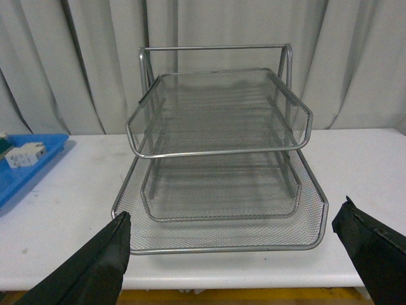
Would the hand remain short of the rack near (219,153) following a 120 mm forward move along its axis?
Yes

